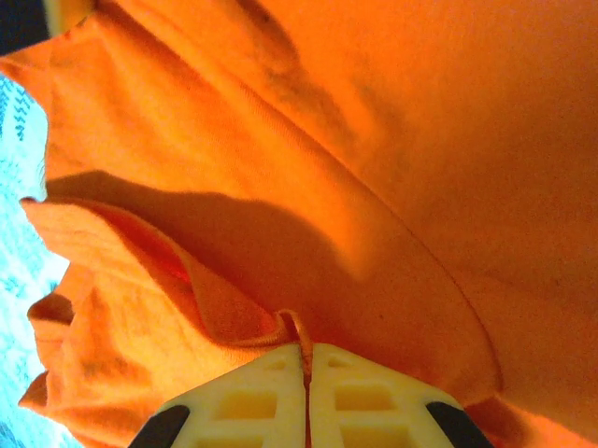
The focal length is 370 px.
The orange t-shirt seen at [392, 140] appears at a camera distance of 9.7 cm.
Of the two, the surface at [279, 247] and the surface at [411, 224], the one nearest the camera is the surface at [411, 224].
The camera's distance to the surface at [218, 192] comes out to 12.6 cm.
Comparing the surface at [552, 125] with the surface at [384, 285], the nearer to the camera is the surface at [552, 125].
